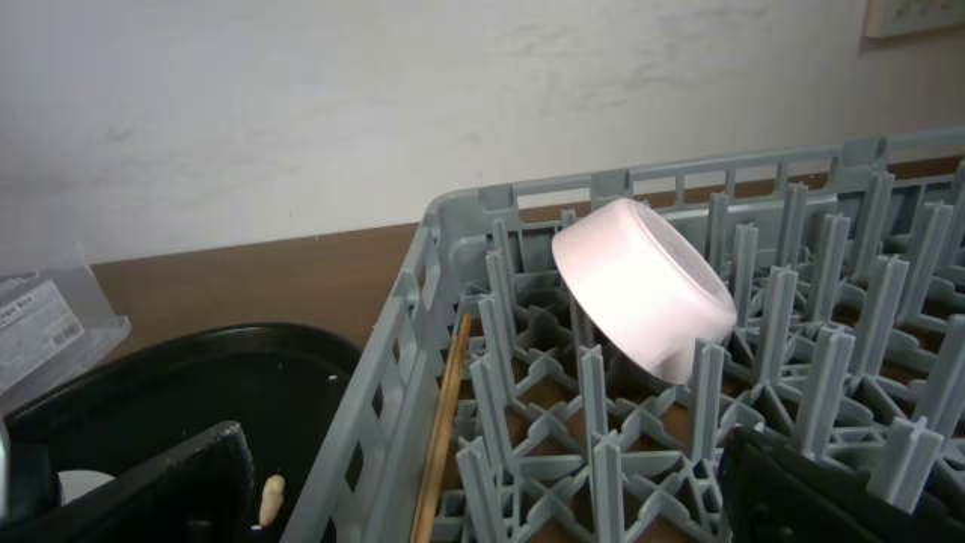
does the gripper need to shift right to line up with the white bowl near (649, 288)
Yes
side-to-side offset of the wooden chopstick near (427, 503) from fingertips
Left 2.6 centimeters
How far in front of the tool tip does the wooden chopstick near (427, 503) sit along the gripper's pointing direction, ignoring sideways offset?
10.4 centimeters
